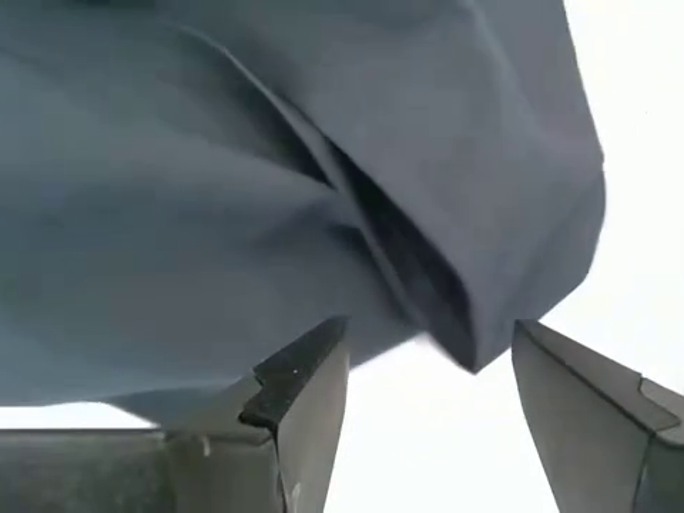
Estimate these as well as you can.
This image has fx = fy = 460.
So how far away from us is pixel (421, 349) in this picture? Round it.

From where the picture was taken, pixel (421, 349) is about 19 cm away.

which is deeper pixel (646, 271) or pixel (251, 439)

Of the pair pixel (646, 271) and pixel (251, 439), the one farther out is pixel (646, 271).

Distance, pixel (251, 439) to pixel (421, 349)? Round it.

The distance of pixel (251, 439) from pixel (421, 349) is about 14 cm.

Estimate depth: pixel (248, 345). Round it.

Pixel (248, 345) is at a depth of 18 cm.

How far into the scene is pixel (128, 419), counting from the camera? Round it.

Relative to the camera, pixel (128, 419) sits at a depth of 18 cm.

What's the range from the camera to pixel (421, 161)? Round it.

In this image, the depth of pixel (421, 161) is roughly 18 cm.

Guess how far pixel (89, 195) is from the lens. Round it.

From the lens, pixel (89, 195) is about 18 cm away.

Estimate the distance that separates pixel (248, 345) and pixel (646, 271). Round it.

The Euclidean distance from pixel (248, 345) to pixel (646, 271) measures 17 cm.

